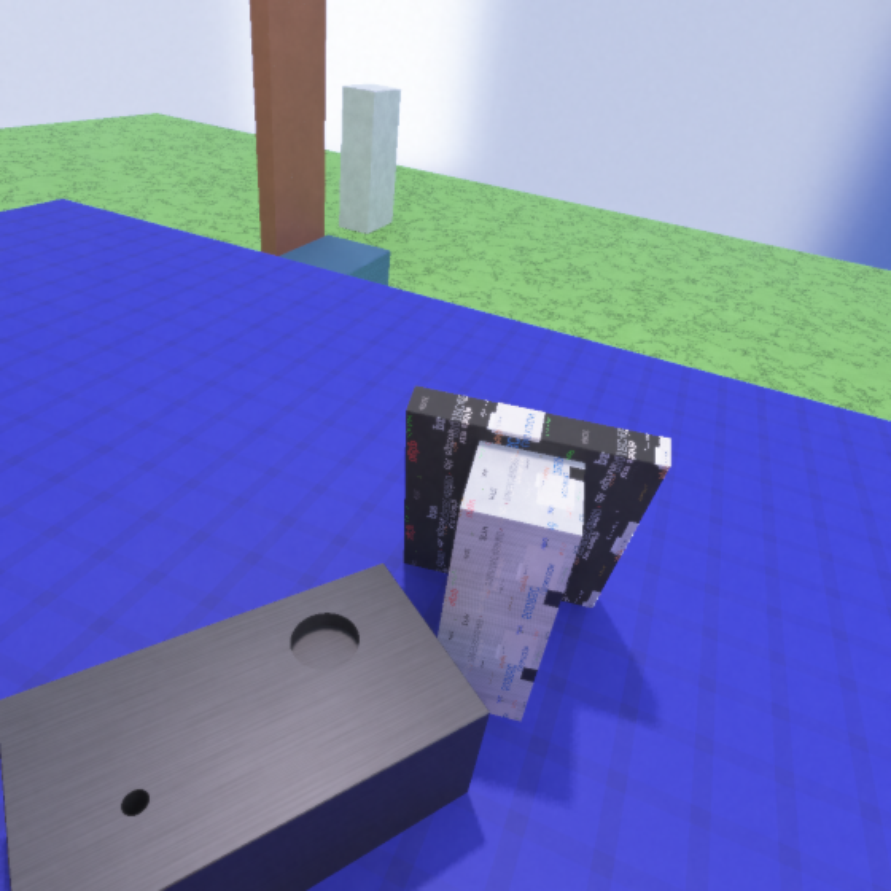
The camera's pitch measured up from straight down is 56°.
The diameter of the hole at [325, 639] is 4 centimeters.
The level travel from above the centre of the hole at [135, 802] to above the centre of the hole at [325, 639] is 10 centimeters.
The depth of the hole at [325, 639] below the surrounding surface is 1 centimeter.
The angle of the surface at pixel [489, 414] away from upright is 74°.
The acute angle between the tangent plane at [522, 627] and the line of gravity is 0°.
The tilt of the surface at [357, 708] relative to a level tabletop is 0°.
